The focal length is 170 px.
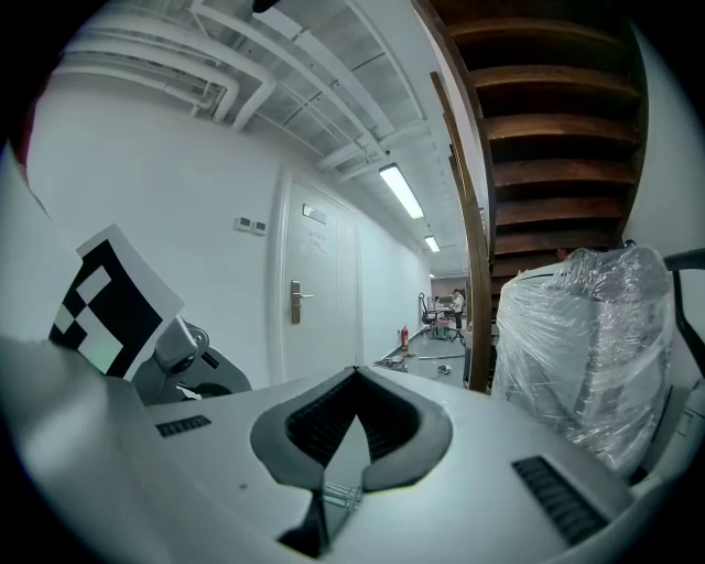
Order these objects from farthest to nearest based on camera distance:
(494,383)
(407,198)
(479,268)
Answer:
(407,198)
(479,268)
(494,383)

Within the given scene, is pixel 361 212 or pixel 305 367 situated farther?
pixel 361 212

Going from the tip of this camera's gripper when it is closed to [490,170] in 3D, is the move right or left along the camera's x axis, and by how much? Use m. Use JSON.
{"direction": "right", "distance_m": 0.795}

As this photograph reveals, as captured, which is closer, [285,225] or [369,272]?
[285,225]

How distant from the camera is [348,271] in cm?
188.1

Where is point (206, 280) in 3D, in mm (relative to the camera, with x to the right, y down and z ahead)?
(-881, -13, 798)

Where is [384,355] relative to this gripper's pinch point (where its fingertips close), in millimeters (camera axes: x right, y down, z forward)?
(481, 1086, 2348)

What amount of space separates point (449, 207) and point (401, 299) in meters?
1.952

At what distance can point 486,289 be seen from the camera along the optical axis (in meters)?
1.153

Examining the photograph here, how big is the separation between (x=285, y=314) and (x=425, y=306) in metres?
3.694

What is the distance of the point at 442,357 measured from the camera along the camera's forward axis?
8.250 feet

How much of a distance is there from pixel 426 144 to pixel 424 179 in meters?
0.604

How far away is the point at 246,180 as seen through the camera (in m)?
0.990

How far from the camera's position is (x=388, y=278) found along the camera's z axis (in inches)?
105.74

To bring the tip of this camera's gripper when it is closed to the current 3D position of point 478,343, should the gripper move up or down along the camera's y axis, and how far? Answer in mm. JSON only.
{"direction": "down", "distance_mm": 452}

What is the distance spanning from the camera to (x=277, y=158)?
118.6 centimetres

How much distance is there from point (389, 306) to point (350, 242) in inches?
50.25

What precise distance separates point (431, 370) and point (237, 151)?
3.195 m

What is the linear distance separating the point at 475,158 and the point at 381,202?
190.2 cm

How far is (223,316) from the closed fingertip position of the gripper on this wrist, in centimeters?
111.8

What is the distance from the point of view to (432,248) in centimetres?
372.9

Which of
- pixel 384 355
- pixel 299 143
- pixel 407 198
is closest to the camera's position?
pixel 299 143

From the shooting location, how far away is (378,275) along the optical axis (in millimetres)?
2415

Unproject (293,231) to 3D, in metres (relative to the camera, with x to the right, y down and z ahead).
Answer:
(-0.517, -0.429, 1.329)

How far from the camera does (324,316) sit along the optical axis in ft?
5.064

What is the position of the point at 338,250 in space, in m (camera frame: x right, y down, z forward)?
(-0.172, -0.345, 1.774)
